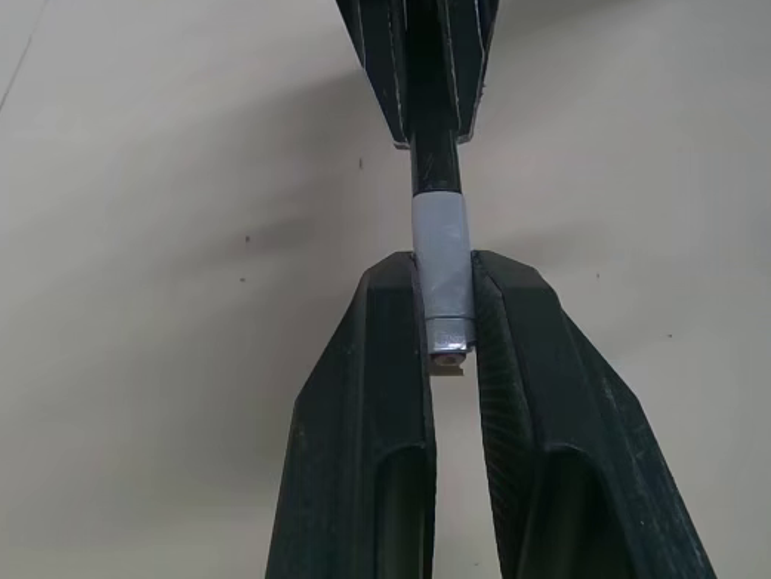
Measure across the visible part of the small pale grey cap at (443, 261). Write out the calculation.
True size ≈ 2.9 cm
Edge pixels: (435, 191), (456, 363)
Apparent size = √((456 − 435)² + (363 − 191)²) = 173 px
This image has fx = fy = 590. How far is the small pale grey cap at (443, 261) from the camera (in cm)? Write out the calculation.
Distance = focal length × true size / apparent size = 590 × 2.9 / 173 = 9.9 cm
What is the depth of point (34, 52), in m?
0.371
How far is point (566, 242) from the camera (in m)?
0.171
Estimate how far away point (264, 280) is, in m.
0.194
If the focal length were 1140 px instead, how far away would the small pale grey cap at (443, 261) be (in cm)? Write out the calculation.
Distance = focal length × true size / apparent size = 1140 × 2.9 / 173 = 19.1 cm
